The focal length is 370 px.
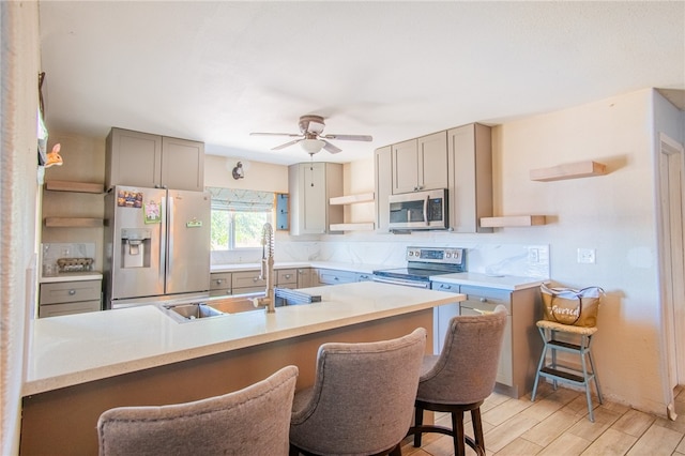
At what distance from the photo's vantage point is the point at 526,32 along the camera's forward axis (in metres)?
1.93

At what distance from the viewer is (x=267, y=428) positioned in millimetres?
902

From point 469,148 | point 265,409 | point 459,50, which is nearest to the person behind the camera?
point 265,409

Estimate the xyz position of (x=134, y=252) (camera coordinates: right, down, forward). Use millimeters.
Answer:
(-1956, 226, 3494)

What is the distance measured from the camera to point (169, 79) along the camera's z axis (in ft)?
8.13

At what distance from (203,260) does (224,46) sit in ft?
7.86

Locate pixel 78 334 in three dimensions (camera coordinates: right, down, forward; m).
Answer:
(-0.98, 0.40, 1.38)

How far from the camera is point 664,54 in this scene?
7.11 feet

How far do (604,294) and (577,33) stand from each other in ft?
6.44

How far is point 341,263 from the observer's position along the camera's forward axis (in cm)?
501

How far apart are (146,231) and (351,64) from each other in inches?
100.0

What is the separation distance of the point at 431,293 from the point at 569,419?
140 centimetres

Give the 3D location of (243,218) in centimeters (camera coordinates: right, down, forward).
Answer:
(-136, -12, 509)

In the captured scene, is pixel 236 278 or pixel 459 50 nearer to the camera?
pixel 459 50

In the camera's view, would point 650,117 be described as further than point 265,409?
Yes

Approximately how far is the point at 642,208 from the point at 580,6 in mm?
1697

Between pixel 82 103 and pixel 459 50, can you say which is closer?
pixel 459 50

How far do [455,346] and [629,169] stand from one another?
226 centimetres

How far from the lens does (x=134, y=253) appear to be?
3.49 m

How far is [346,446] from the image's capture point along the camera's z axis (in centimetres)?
121

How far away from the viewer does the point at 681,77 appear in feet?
8.13

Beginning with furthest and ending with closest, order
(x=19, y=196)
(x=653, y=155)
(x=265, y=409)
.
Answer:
(x=653, y=155) → (x=265, y=409) → (x=19, y=196)

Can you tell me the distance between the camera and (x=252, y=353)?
1.54 meters
